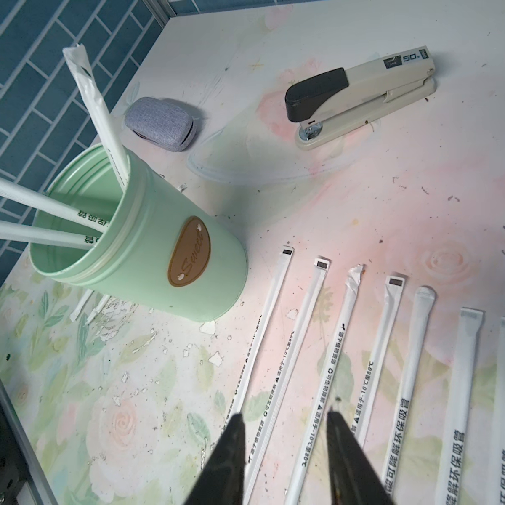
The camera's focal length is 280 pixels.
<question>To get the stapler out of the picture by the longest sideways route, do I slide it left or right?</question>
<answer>Left.</answer>
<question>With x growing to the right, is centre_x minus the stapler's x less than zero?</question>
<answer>Yes.</answer>
